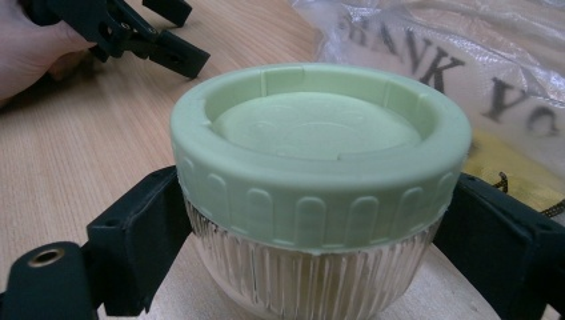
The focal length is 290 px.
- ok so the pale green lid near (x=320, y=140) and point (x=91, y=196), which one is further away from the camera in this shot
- point (x=91, y=196)
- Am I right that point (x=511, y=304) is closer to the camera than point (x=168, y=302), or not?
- yep
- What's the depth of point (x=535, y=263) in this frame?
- 0.061m
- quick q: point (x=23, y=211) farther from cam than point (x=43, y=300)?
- yep
